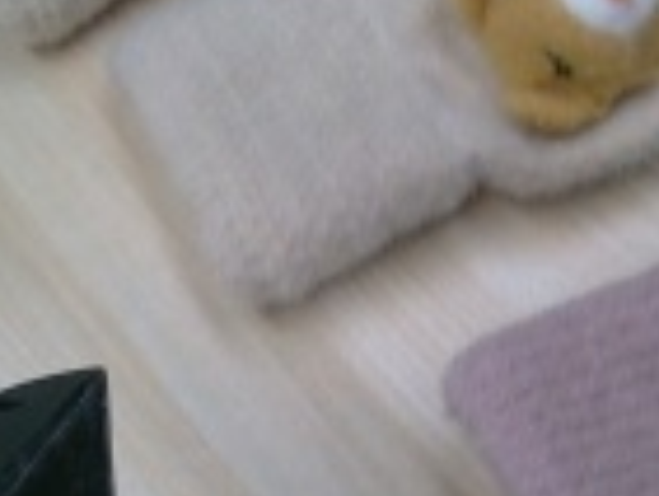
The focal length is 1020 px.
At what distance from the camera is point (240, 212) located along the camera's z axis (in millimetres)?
188

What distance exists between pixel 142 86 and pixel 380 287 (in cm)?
6.3

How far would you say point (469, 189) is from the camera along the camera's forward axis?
0.623 feet

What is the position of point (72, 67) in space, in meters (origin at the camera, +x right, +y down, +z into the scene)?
(-0.057, -0.040, 0.237)

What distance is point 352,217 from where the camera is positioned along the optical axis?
0.609ft

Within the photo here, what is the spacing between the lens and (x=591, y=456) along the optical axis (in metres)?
0.152

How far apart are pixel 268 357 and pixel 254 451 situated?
0.73 inches

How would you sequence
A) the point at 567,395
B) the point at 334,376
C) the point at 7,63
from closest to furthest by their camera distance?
the point at 567,395 < the point at 334,376 < the point at 7,63

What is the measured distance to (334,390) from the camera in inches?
7.29

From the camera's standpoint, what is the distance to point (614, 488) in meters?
0.149

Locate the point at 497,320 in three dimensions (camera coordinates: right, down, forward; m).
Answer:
(0.031, 0.014, 0.187)

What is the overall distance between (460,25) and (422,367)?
69mm

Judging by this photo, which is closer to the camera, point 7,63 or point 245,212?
point 245,212

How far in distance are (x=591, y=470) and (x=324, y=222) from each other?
0.215ft

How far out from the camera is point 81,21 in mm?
235

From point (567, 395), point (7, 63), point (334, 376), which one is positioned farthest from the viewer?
point (7, 63)

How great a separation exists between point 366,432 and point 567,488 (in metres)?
0.043

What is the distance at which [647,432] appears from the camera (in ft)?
0.503

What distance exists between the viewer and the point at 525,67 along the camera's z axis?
0.192m

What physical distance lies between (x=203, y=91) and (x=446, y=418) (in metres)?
0.079

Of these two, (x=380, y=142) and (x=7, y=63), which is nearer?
(x=380, y=142)

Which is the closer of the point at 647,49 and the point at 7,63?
the point at 647,49

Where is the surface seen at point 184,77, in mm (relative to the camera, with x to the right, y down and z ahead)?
(-28, -33, 206)
